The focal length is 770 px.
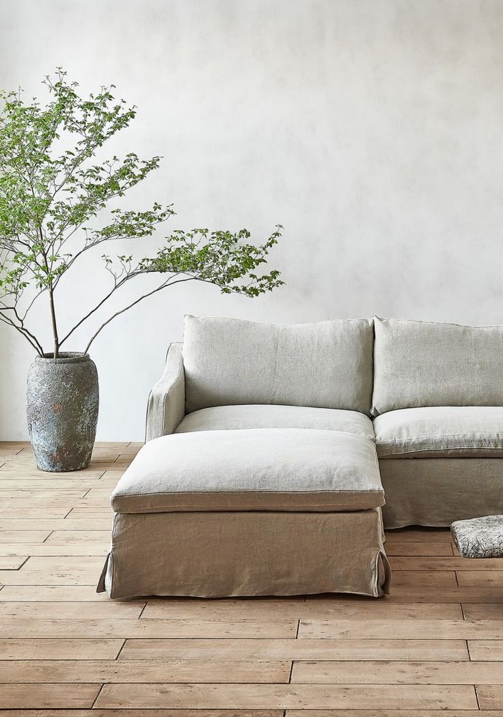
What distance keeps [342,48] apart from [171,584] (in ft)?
10.3

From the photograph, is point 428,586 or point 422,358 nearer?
point 428,586

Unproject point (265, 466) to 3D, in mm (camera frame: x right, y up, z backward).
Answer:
(46, -351, -2514)

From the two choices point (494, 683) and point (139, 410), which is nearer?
point (494, 683)

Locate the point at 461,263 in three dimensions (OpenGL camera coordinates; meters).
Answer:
(1.19, 0.54, -4.37)

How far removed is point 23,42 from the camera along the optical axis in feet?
14.5

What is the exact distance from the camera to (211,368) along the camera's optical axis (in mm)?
3646

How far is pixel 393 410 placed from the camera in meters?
3.52

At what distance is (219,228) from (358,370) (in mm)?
1366

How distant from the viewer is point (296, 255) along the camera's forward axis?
14.6 ft

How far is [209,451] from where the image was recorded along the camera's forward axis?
2.63m

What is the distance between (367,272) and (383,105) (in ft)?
3.06

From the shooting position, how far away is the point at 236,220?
4.46 metres

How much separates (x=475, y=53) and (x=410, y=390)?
1999 millimetres

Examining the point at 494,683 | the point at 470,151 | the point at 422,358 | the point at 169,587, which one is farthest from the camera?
the point at 470,151

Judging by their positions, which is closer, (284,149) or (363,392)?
(363,392)

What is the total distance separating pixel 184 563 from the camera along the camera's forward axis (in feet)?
8.14

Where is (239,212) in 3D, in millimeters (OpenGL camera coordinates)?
(-69, 844, -4461)

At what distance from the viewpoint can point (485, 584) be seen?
101 inches

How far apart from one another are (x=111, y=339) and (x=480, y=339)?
84.4 inches

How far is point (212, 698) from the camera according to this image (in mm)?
1908

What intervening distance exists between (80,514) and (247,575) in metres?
1.13

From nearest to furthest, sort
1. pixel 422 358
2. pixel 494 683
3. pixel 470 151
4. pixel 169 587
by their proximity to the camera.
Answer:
1. pixel 494 683
2. pixel 169 587
3. pixel 422 358
4. pixel 470 151
